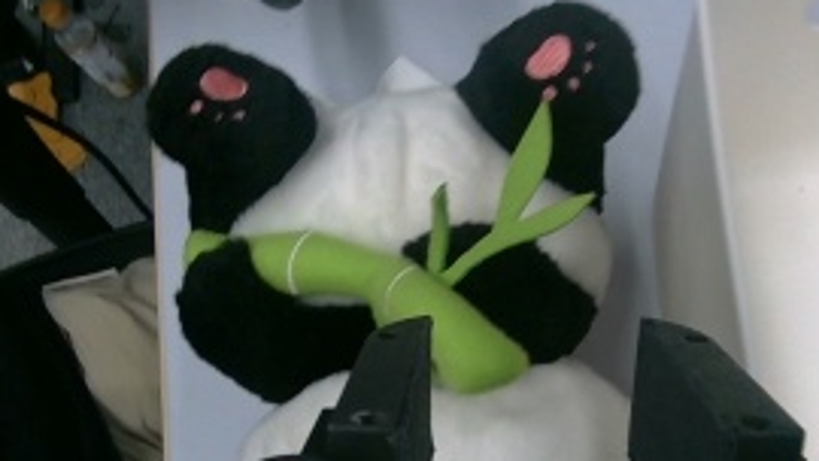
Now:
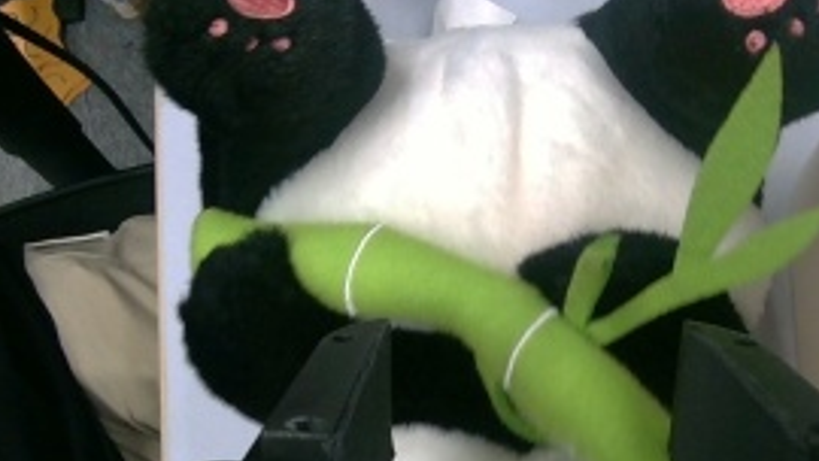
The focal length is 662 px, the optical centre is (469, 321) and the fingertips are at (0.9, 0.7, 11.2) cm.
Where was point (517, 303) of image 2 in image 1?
[395, 267]
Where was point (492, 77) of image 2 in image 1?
[388, 128]
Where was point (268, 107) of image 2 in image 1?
[229, 153]
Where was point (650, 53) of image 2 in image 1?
[488, 106]
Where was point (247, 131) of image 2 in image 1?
[218, 175]
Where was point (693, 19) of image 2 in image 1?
[509, 82]
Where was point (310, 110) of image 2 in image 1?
[261, 158]
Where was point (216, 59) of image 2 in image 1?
[196, 127]
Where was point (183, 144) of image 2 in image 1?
[175, 188]
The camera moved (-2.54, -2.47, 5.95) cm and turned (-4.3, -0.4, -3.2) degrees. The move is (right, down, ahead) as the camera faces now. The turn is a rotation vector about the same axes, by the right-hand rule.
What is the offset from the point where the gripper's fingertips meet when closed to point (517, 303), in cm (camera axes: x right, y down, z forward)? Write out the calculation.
Match in image 1: (395, 267)
Lens distortion: small
With the camera's turn undone = (395, 267) rotated by (4.3, 0.4, 3.2) degrees = (404, 213)
Parallax in x = 404 - 517 = -113 px
Pixels from centre = 404 - 469 = -65 px
Depth = (focal length * move right - pixels from centre * move ahead) / parallax = (662 * (-2.54) - (-65) * 5.95) / (-113) = (-1681.48 - (-386.75)) / (-113) = -1294.73 / (-113) = 11.5 cm
Right of the camera = (x - centre x) * depth / focal length = (517 - 469) * 11.5 / 662 = 0.8 cm
Down from the camera = (y - centre y) * depth / focal length = (303 - 321) * 11.5 / 662 = -0.3 cm
Offset = (right, down, depth) - fingertips = (0.8, -0.3, 11.5) - (0.9, 0.7, 11.2) = (-0.1, -1.0, 0.3) cm
Between the fingers? yes
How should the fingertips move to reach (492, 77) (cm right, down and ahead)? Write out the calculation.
Match in image 1: (388, 128)
Lens distortion: small
With the camera's turn undone = (388, 128) rotated by (4.3, 0.4, 3.2) degrees = (403, 69)
Parallax in x = 403 - 492 = -89 px
Pixels from centre = 403 - 469 = -66 px
Depth = (focal length * move right - pixels from centre * move ahead) / parallax = (662 * (-2.54) - (-66) * 5.95) / (-89) = (-1681.48 - (-392.7)) / (-89) = -1288.78 / (-89) = 14.5 cm
Right of the camera = (x - centre x) * depth / focal length = (492 - 469) * 14.5 / 662 = 0.5 cm
Down from the camera = (y - centre y) * depth / focal length = (77 - 321) * 14.5 / 662 = -5.3 cm
Offset = (right, down, depth) - fingertips = (0.5, -5.3, 14.5) - (0.9, 0.7, 11.2) = (-0.4, -6.0, 3.3) cm
Between the fingers? no
